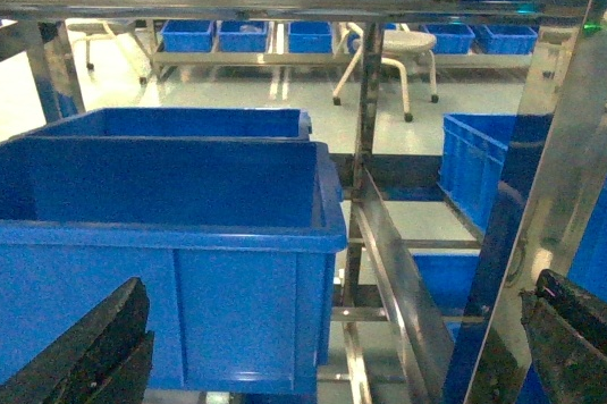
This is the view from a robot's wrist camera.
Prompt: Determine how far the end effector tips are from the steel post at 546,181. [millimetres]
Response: 190

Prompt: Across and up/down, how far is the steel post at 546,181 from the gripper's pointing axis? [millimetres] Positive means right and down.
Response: 122, 49

